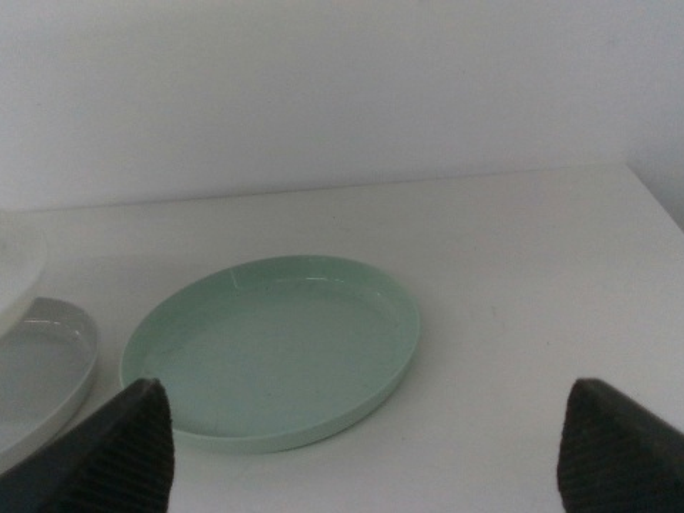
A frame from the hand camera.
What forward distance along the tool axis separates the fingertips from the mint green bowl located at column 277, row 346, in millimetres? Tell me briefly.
That'd be 263 mm.
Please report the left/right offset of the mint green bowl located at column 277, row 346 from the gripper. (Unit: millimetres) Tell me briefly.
It's 41 mm left.
